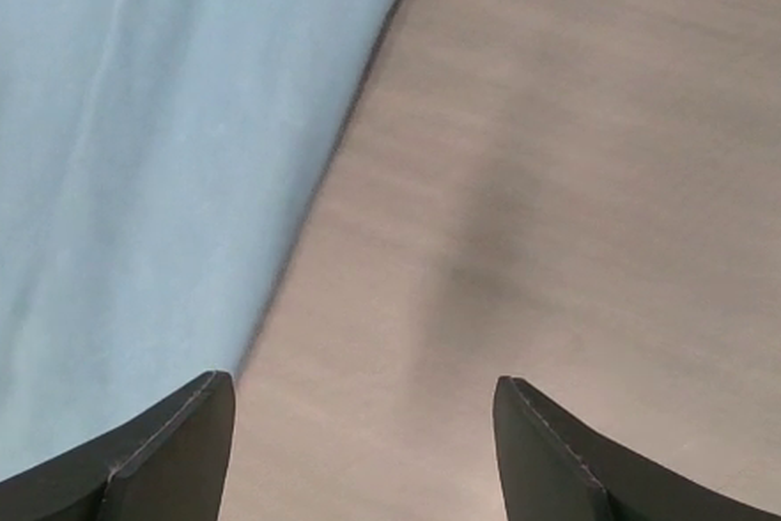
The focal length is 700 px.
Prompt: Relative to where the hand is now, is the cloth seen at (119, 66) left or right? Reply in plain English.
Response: With the gripper as reference, the cloth seen at (119, 66) sits to the left.

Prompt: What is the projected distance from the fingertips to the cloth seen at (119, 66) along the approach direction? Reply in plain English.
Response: The forward offset of the cloth seen at (119, 66) from the gripper's fingertips along the gripper's pointing direction is 202 mm.

